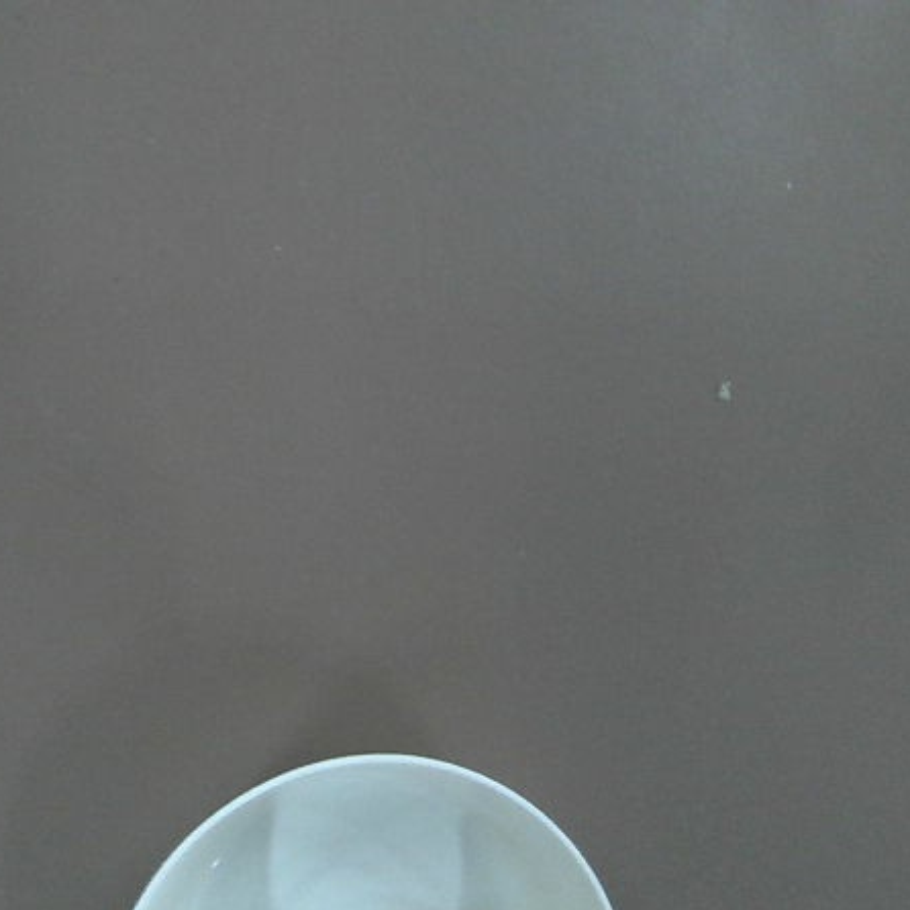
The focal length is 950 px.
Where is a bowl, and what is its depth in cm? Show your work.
Location: (364, 866)
Edges: (162, 867), (586, 867)
Apparent size = 586 - 162 = 424 px
Real size ≈ 9.9 cm
Depth = focal length × real size / apparent size = 950 × 9.9 / 424 = 22.2 cm
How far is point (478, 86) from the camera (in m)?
0.28
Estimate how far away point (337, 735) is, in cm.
25.9
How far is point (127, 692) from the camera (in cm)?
25.4
